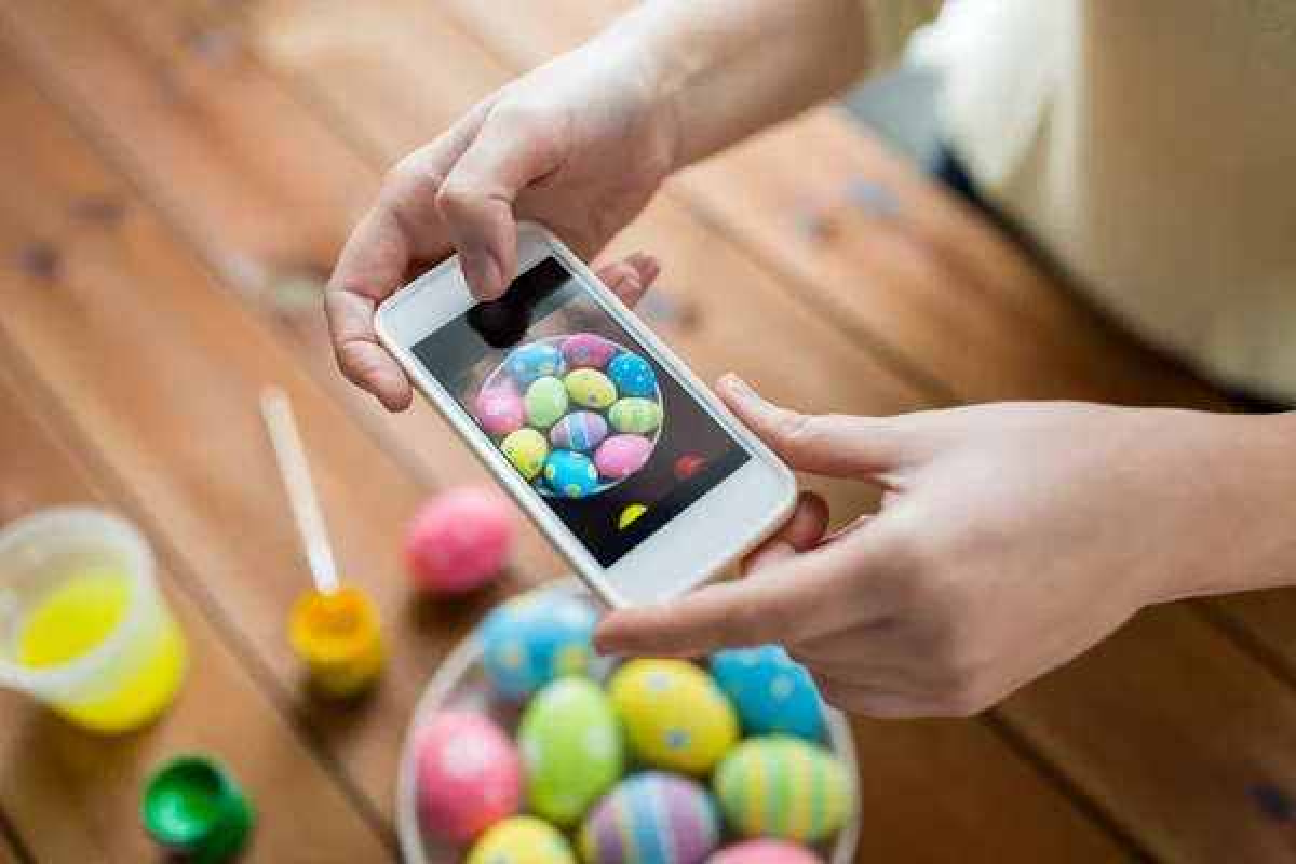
the pink egg near (465,774), width
Report lengths in centimeters. Answer in a sentence.
Answer: The real-world width of the pink egg near (465,774) is close to 4.7 centimeters.
Before the grasp: does the white smartphone near (588,422) fit within a 3 centimeters grip aperture? (yes/no)
Answer: no
Give the true size of the green striped egg near (783,789) along its longest axis. Report lengths in centimeters. Answer in a sentence.
Answer: The estimated length of the green striped egg near (783,789) is 5.1 centimeters.
Verify: width of the decorated easter egg near (569,748) > 7 centimeters? (yes/no)
Answer: no
The green striped egg near (783,789) — how wide is it in reality? Report lengths in centimeters. Answer in a sentence.
Answer: The width across the green striped egg near (783,789) works out to 3.6 centimeters.
What's the overall length of the white smartphone near (588,422)? Report lengths in centimeters. Answer in a sentence.
Answer: The real-world length of the white smartphone near (588,422) comes to approximately 13.3 centimeters.
The decorated easter egg near (569,748) — real length? Report lengths in centimeters. Answer in a sentence.
Answer: The longest measurement of the decorated easter egg near (569,748) is around 5.5 centimeters.
Which is further off, the white smartphone near (588,422) or the decorated easter egg near (569,748)? Answer in a sentence.
Answer: Depth comparison of the white smartphone near (588,422) and the decorated easter egg near (569,748): the farther is the decorated easter egg.
